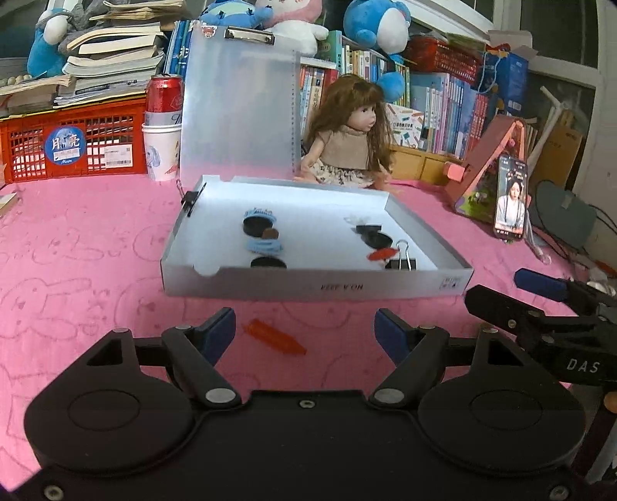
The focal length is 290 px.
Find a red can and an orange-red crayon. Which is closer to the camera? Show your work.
Red can: pixel (166, 89), depth ≈ 36.6 cm
Orange-red crayon: pixel (277, 340), depth ≈ 19.3 cm
Depths: 19.3 < 36.6
Answer: orange-red crayon
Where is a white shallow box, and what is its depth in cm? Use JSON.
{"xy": [313, 256], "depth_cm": 30.6}
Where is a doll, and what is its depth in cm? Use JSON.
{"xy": [350, 133], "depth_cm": 51.9}
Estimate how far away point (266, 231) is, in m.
0.313
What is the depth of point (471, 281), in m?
0.321
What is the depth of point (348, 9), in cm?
53.9
